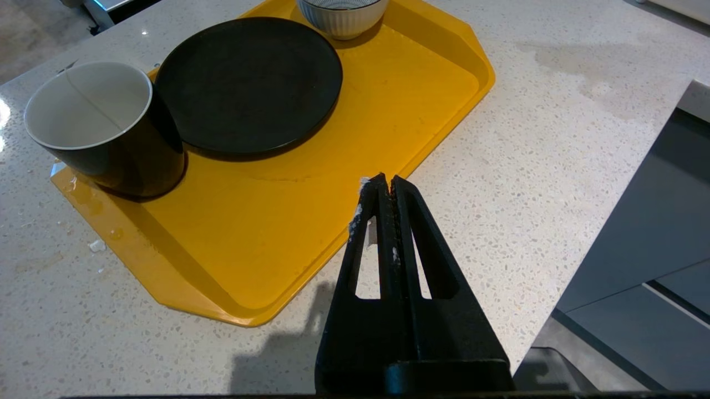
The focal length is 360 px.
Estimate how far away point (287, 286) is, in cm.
30.7
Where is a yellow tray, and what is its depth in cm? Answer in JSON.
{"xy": [223, 244], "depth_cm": 32.5}
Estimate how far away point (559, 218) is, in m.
0.343
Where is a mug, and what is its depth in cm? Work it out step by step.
Position in the image: (100, 122)
Endpoints: (80, 172), (149, 79)
Span in the image = √((149 − 80)² + (172 − 79)²) = 116 px
True span ≈ 9.1 cm
Depth = focal length × true span / span in the image = 360 × 9.1 / 116 = 28.2 cm
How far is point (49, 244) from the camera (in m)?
0.323
